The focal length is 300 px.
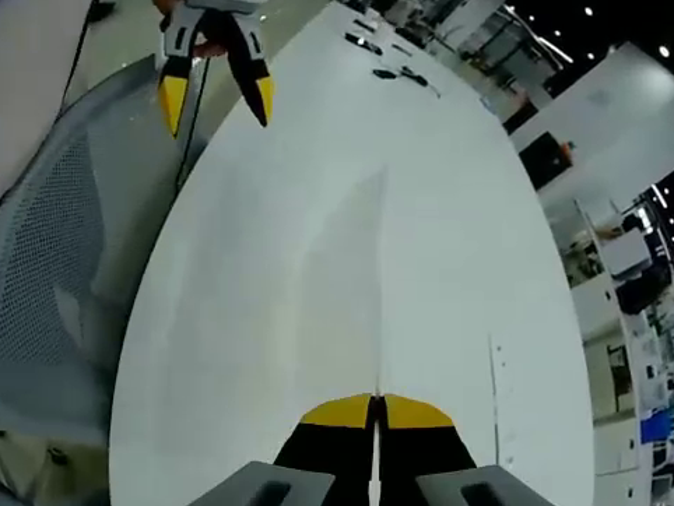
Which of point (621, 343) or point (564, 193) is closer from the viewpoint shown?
point (564, 193)

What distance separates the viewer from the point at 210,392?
0.870ft

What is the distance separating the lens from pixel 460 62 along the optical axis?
4.88m

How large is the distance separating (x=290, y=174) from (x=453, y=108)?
94.3 cm

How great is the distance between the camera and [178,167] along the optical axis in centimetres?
36.3

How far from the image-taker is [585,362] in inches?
27.54

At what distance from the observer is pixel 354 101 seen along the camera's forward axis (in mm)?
665

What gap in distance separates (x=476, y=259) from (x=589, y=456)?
80.0cm

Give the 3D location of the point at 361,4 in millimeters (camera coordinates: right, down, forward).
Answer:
(271, -4570, 4014)

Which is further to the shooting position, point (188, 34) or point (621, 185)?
point (621, 185)

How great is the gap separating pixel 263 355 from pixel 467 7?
666.8cm

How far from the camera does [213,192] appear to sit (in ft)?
1.23

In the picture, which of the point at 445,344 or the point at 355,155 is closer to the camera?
the point at 445,344

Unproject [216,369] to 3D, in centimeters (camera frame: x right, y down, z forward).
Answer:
(-13.2, 12.3, 28.0)

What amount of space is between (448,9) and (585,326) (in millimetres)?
5989

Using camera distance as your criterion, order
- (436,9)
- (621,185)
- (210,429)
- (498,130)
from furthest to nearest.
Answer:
(436,9)
(621,185)
(498,130)
(210,429)

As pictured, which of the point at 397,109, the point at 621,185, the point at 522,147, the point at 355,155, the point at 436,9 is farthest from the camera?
the point at 436,9

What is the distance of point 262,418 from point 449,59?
21.631 feet

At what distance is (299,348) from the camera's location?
0.34 meters

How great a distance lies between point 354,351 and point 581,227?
301.4 centimetres

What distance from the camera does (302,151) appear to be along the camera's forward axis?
0.49 meters

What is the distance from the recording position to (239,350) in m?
0.30

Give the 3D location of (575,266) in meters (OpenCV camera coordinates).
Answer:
(2.451, 0.143, 2.336)
